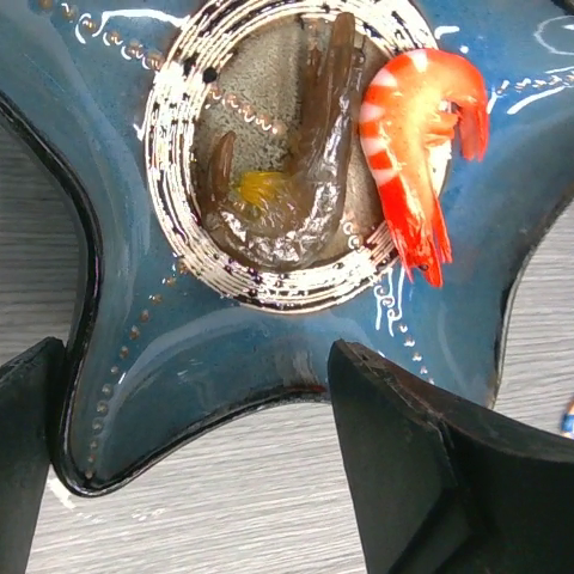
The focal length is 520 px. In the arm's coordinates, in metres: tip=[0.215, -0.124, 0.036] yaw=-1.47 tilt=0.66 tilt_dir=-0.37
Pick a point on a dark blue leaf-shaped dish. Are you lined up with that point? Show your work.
Dark blue leaf-shaped dish: at (115, 80)
Spot straight below the gripper: (196, 342)
Gap right in the image ≈ -0.020 m
Gap up in the image ≈ 0.073 m
Image right, in the arm's axes = (cos(yaw), sin(yaw)) = (cos(-1.47), sin(-1.47)) = (0.101, -0.995)
Image up, in the arm's axes = (-sin(yaw), cos(yaw)) = (0.995, 0.101)
Move = gap right × image right + gap up × image up = -0.020 × (0.101, -0.995) + 0.073 × (0.995, 0.101) = (0.071, 0.027) m
New position = tip + move = (0.215, -0.124) + (0.071, 0.027) = (0.286, -0.097) m
Distance to move = √(0.071² + 0.027²) = 0.076 m
Lined up (within 0.02 m)? 0.076 ≥ 0.02, so no
